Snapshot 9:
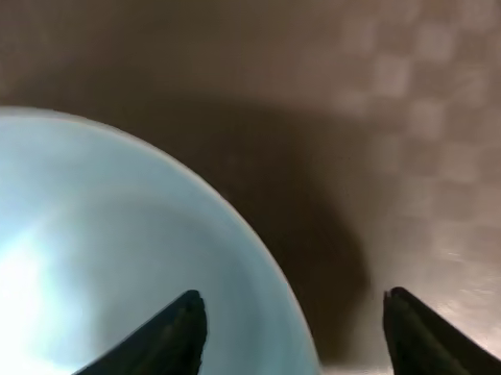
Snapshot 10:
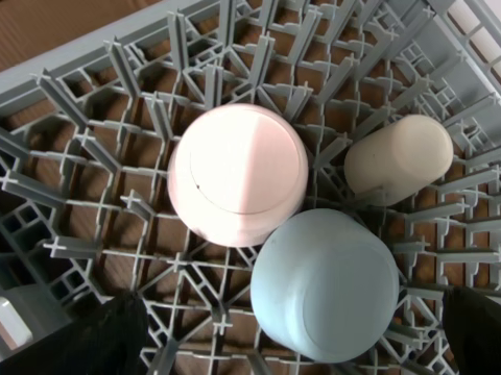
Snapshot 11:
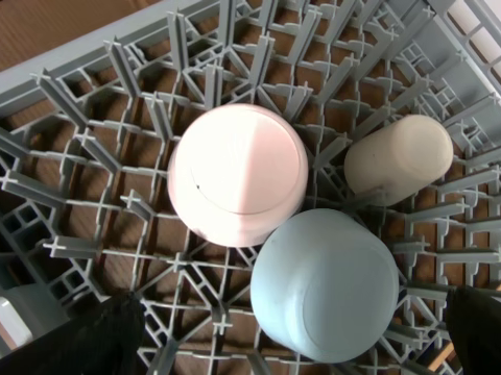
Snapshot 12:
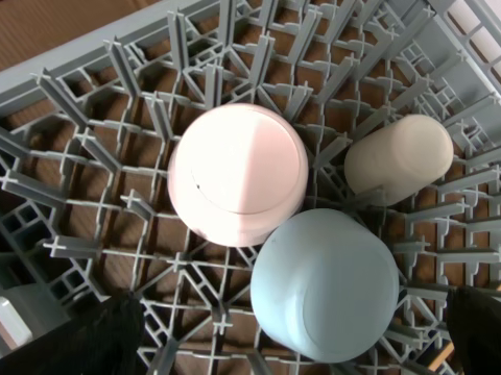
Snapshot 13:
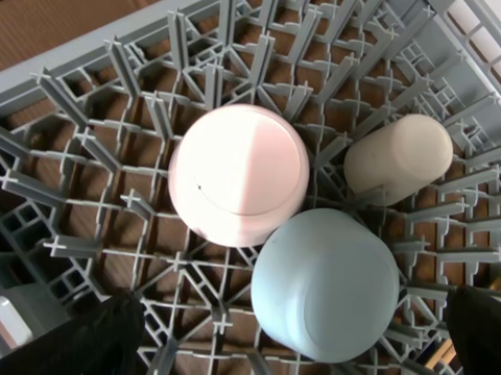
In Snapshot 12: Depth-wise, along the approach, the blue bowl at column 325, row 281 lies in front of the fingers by 11.1 cm.
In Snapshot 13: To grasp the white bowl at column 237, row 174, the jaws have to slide left.
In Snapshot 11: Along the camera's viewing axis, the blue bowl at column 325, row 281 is 23.5 cm out.
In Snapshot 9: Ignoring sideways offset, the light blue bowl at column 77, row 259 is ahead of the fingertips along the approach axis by 1.4 cm.
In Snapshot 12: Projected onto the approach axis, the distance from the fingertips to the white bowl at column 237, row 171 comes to 15.7 cm.
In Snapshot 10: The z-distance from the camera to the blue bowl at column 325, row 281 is 23.5 cm.
